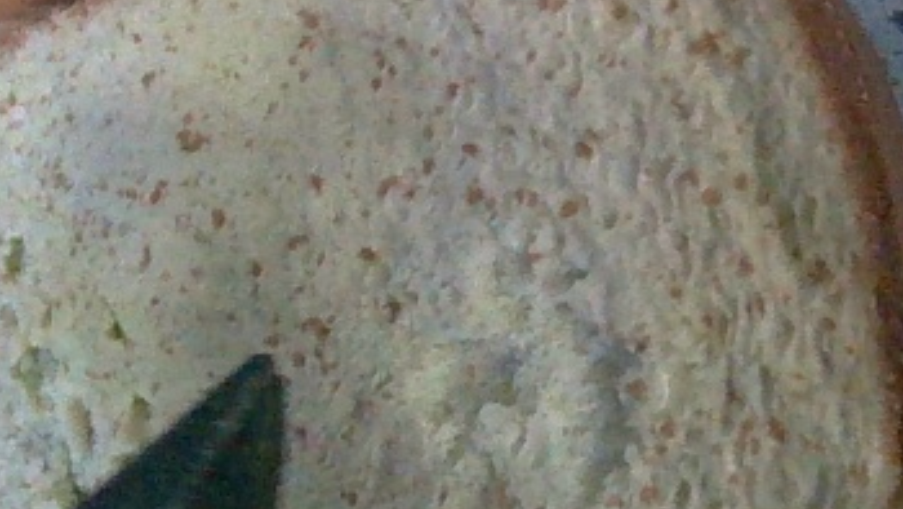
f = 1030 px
1. Which way should the end effector shift to line up with the slice at pixel x=522, y=145, left or right?
left
2. From the fingertips, how far forward (along the gripper axis) is the slice at pixel x=522, y=145? (in cm) Digits only.
0.9
3. Based on the wrist camera, what up or down move of the end effector aligns it with the slice at pixel x=522, y=145? (in cm)
up by 2.2
